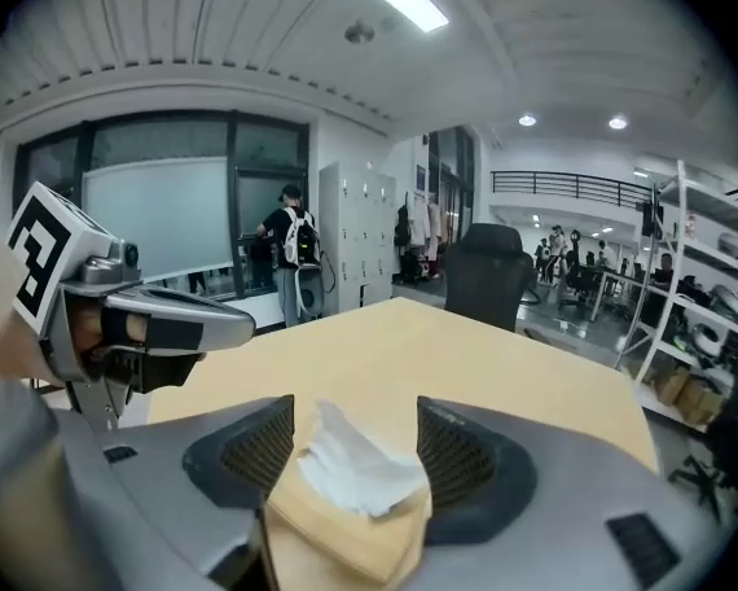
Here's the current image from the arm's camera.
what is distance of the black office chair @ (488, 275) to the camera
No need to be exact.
39in.
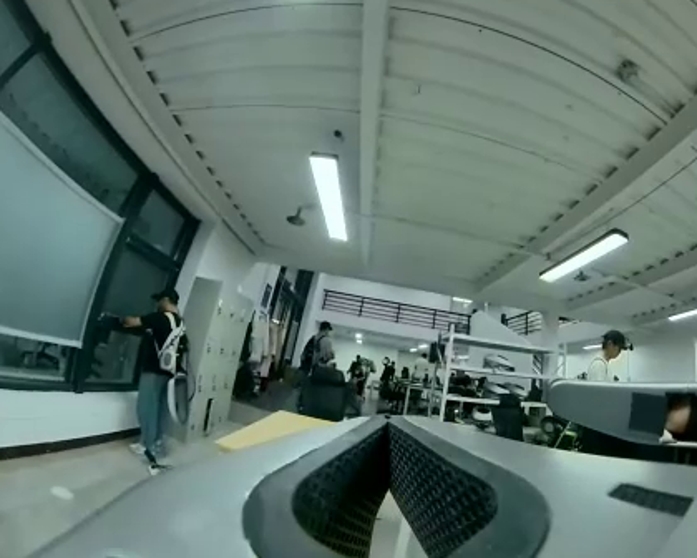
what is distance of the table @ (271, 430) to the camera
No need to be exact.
51in.
